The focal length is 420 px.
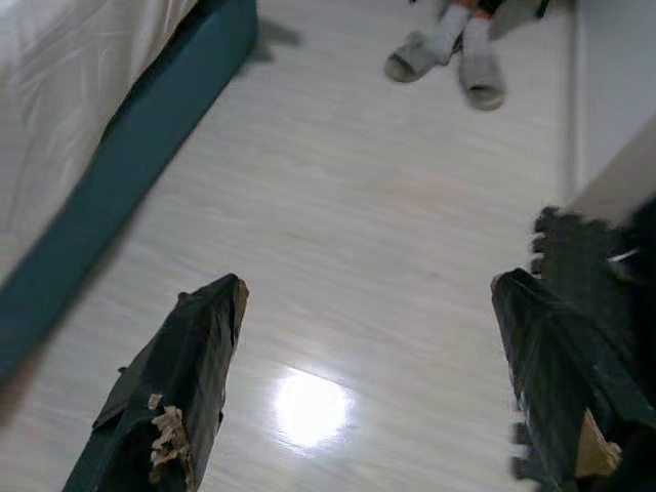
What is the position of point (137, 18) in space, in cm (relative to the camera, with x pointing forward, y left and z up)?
(67.4, 31.1, 36.2)

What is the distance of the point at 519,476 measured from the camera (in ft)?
2.062

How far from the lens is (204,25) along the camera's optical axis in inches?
33.58

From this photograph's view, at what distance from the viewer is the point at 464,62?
1.084 metres

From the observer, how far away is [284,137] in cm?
98.6

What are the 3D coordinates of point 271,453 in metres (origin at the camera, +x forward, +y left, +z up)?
(0.637, 0.089, -0.326)

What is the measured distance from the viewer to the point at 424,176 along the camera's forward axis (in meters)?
0.932

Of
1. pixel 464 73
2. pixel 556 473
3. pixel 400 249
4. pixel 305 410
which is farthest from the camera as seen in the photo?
pixel 464 73

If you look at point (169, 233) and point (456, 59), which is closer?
point (169, 233)

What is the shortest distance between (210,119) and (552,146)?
0.827 metres

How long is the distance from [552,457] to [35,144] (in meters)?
0.685

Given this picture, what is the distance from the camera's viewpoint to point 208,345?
0.257ft

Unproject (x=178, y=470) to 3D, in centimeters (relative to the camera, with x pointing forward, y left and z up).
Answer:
(6.6, 2.4, -3.6)

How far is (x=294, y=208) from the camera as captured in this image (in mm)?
883

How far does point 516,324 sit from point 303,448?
2.069ft

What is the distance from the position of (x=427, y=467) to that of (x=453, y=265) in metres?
0.369

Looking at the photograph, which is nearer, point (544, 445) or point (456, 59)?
point (544, 445)

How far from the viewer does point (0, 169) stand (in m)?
0.536

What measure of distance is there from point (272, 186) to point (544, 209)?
58.6 cm

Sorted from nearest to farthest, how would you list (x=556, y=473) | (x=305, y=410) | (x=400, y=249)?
(x=556, y=473), (x=305, y=410), (x=400, y=249)

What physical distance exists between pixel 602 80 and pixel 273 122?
0.726m

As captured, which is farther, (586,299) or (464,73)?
(464,73)

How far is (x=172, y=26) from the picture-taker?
755mm
